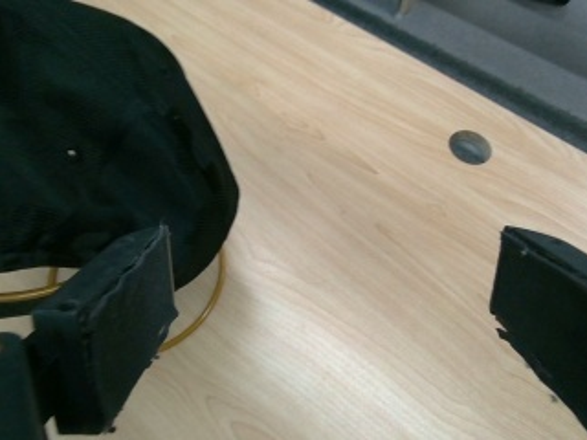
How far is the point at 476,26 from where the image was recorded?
147.1 cm

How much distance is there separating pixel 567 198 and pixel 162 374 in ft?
1.473

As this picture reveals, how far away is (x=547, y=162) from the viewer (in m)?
0.454

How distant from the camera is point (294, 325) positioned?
14.00 inches

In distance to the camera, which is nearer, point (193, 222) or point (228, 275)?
point (193, 222)

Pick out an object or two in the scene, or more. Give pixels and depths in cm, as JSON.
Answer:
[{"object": "cap", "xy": [48, 138], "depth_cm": 15.7}]

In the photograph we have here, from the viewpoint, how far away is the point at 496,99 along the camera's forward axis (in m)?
1.306

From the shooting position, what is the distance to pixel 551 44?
144.2 cm

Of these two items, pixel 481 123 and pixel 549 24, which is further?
pixel 549 24

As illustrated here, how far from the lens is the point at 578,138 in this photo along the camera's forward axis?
1.244 metres

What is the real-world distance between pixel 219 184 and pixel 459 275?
0.273 metres

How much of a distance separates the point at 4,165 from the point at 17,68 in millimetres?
39

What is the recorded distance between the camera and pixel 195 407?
0.321m

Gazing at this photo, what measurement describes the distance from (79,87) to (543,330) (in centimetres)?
17.9

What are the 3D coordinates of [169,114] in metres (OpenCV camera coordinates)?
(-0.057, -0.049, 0.186)

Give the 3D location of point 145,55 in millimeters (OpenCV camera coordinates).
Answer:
(-69, -76, 185)

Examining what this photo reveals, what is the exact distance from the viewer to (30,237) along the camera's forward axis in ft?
0.495

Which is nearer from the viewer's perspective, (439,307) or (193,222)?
(193,222)
